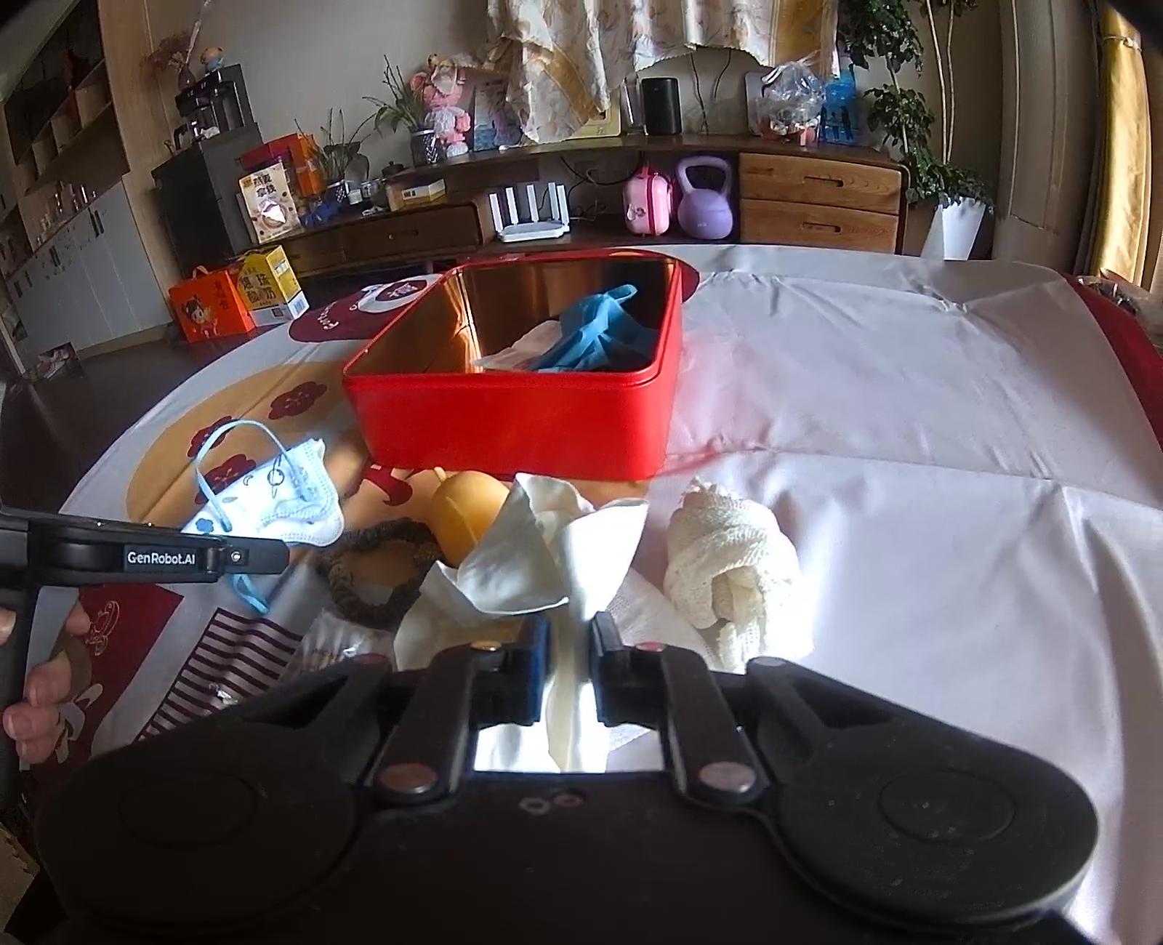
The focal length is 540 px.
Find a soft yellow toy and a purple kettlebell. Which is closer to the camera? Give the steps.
Soft yellow toy: at (466, 503), depth ≈ 23.3 cm
Purple kettlebell: at (704, 211), depth ≈ 143.0 cm
Compare the depths: 23.3 < 143.0
Answer: soft yellow toy
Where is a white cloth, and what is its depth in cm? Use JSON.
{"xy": [733, 572], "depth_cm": 17.9}
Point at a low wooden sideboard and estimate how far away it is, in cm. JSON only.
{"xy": [829, 195], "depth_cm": 126.1}
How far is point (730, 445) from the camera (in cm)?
29.5
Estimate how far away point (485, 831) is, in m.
0.048
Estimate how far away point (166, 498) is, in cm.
33.3
